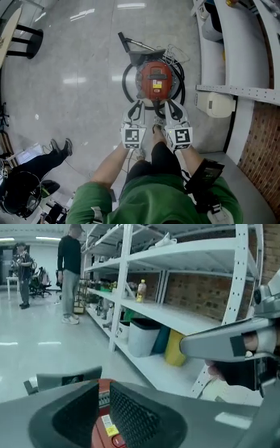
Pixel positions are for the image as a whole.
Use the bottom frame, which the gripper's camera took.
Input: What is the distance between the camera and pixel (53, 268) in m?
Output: Around 4.44 metres.
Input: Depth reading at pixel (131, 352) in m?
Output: Around 1.06 metres.
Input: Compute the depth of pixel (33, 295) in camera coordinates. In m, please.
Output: Around 3.42 metres.
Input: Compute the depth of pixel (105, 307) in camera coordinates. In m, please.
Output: Around 2.19 metres.
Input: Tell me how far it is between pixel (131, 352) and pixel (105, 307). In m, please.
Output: Around 1.44 metres.
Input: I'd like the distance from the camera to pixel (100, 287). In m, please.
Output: Around 1.87 metres.
